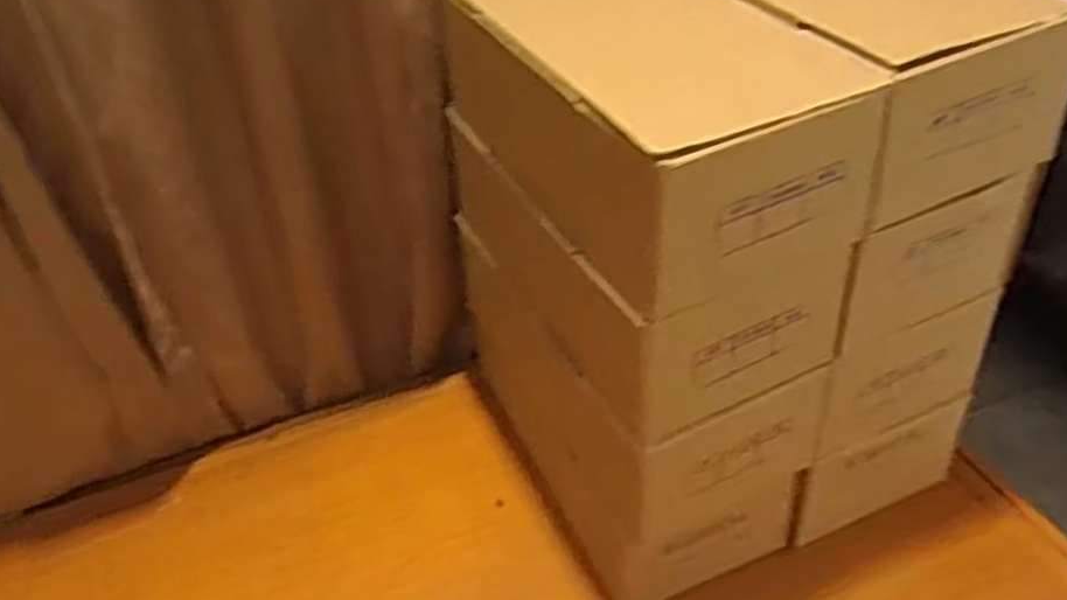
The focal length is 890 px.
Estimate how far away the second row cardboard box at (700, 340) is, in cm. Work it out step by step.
Opposite edges: (460, 216), (838, 326)
True span ≈ 26.8 cm
Apparent span = √((838 - 460)² + (326 - 216)²) = 394 px
Depth = focal length × true span / apparent span = 890 × 26.8 / 394 = 60.5 cm
